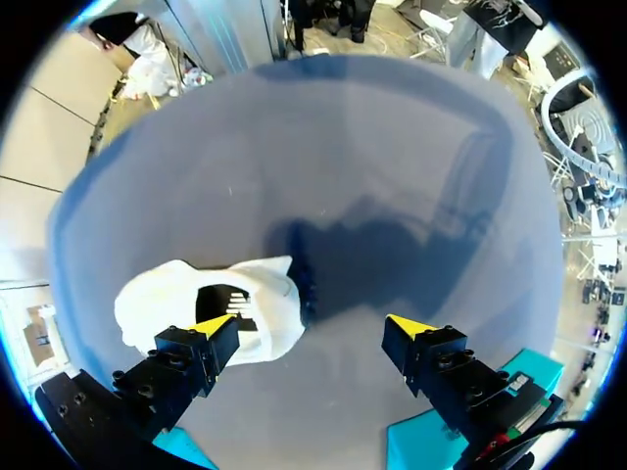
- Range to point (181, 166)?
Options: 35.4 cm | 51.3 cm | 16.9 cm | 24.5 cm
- 24.5 cm
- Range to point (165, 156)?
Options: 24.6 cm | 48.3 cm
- 24.6 cm
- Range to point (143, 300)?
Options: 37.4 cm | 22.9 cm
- 22.9 cm
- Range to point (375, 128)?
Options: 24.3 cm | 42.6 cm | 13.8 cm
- 24.3 cm
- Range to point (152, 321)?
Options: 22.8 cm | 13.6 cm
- 22.8 cm
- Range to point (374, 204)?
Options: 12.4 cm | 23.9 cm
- 23.9 cm
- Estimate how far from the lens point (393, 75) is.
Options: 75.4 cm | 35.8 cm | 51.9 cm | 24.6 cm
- 24.6 cm
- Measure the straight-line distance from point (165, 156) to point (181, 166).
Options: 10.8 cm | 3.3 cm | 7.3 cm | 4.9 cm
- 4.9 cm
